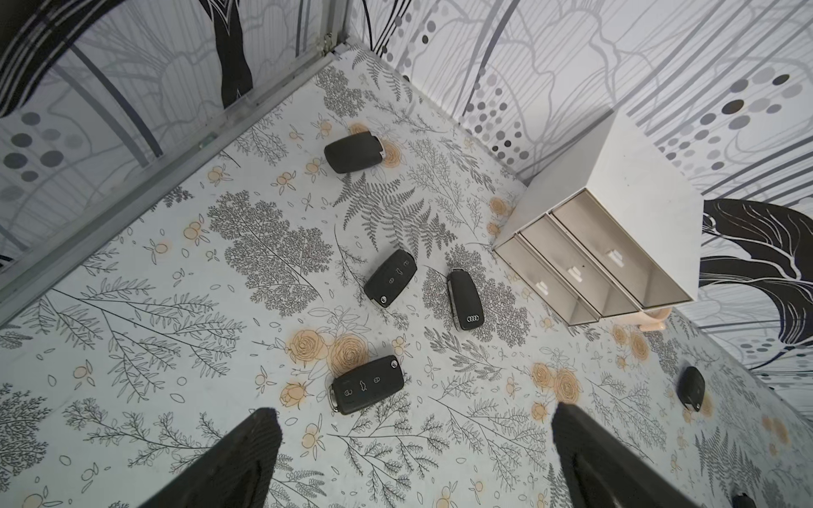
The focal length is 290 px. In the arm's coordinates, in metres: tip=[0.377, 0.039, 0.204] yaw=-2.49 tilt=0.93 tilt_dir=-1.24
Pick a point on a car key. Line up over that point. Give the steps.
Car key: pixel (362, 387)
Spot straight below the gripper: (329, 395)
Gap right in the image ≈ 0.027 m
Gap up in the image ≈ 0.007 m
Image right, in the arm's axes = (cos(yaw), sin(yaw)) = (cos(-2.49), sin(-2.49)) = (-0.795, -0.606)
Image up, in the arm's axes = (-sin(yaw), cos(yaw)) = (0.606, -0.795)
Move = gap right · image right + gap up · image up = 0.027 · (-0.795, -0.606) + 0.007 · (0.606, -0.795) = (-0.017, -0.022) m
New position = tip + move = (0.377, 0.039) + (-0.017, -0.022) = (0.360, 0.017) m
Distance to move = √((-0.017)² + (-0.022)²) = 0.028 m
Lined up to begin with (within 0.02 m)? 0.028 ≥ 0.02, so no
